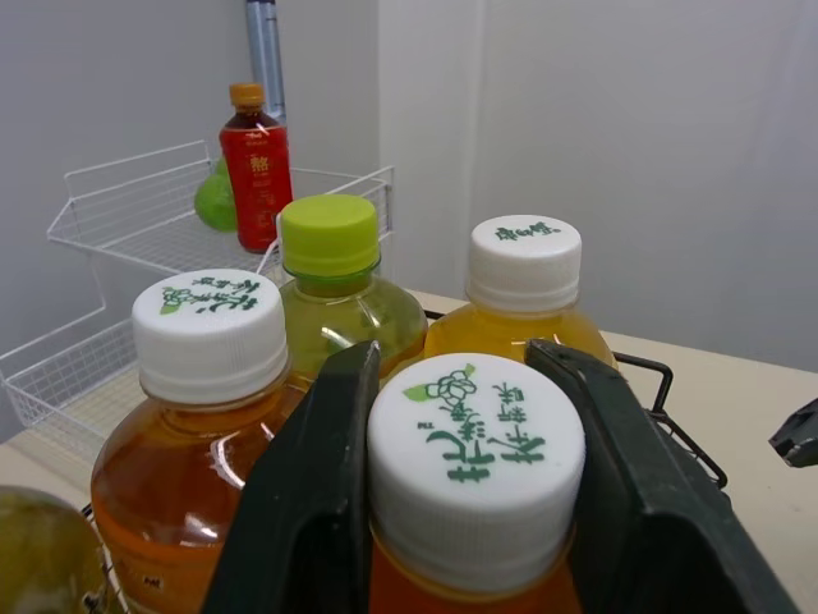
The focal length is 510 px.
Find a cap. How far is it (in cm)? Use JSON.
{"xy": [478, 438], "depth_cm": 6.9}
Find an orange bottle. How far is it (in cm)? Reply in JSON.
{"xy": [171, 470], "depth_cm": 10.7}
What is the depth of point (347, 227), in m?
0.142
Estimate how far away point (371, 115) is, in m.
0.750
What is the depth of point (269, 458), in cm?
6.3
